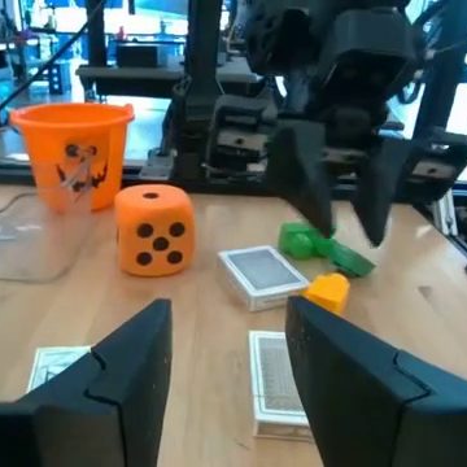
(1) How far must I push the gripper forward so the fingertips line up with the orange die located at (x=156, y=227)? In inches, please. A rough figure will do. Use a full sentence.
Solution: Projected onto the approach axis, the distance from the fingertips to the orange die located at (x=156, y=227) comes to 12 in.
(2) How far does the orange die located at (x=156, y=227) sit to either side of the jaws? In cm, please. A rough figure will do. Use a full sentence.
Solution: The lateral move that lines the hand up with the orange die located at (x=156, y=227) is 4 cm left.
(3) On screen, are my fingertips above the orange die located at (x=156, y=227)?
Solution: No.
